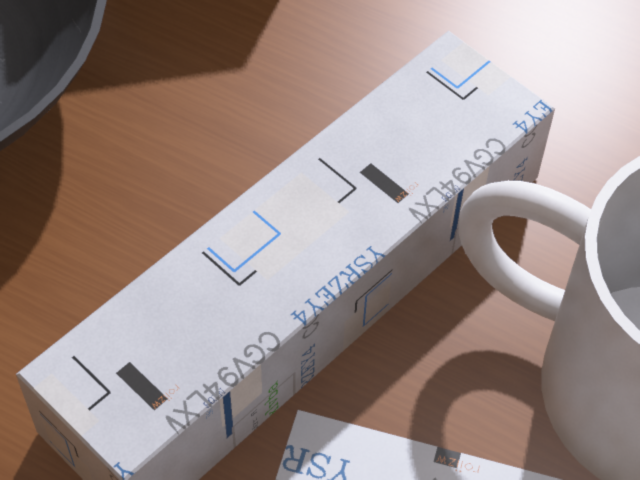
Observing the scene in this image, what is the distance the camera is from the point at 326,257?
1.333 feet

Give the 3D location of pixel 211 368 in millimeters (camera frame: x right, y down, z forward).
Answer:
(-30, 36, 386)

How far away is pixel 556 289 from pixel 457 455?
0.058 meters

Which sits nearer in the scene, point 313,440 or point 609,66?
point 313,440

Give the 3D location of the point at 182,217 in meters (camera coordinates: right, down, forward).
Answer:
(-0.046, -0.007, 0.460)

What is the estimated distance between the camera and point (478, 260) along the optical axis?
41.7cm

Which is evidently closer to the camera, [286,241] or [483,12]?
[286,241]

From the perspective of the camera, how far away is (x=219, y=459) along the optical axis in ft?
1.350

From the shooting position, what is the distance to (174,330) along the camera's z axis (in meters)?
0.392

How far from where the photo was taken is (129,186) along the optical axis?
0.467m

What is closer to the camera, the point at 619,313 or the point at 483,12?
the point at 619,313

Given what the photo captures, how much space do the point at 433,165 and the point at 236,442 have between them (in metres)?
0.103

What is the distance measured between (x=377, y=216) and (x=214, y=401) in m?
0.077

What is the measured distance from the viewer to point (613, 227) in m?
0.401

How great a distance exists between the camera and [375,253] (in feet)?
1.336

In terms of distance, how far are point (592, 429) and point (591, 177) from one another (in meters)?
0.108

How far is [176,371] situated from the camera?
0.385m
